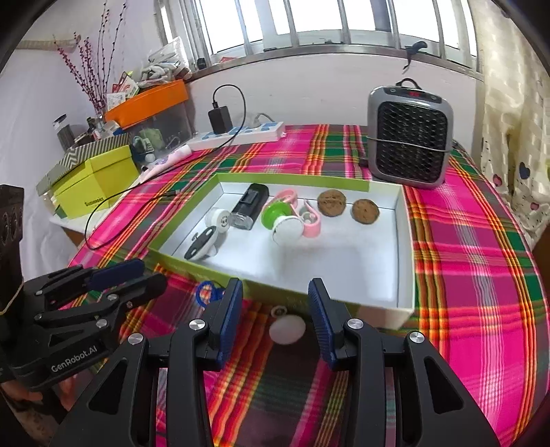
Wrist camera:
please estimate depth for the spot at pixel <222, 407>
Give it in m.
0.108 metres
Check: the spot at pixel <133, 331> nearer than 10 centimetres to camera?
nope
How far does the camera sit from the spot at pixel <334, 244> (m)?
0.199 metres
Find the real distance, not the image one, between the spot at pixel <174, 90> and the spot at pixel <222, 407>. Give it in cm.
69.4 centimetres
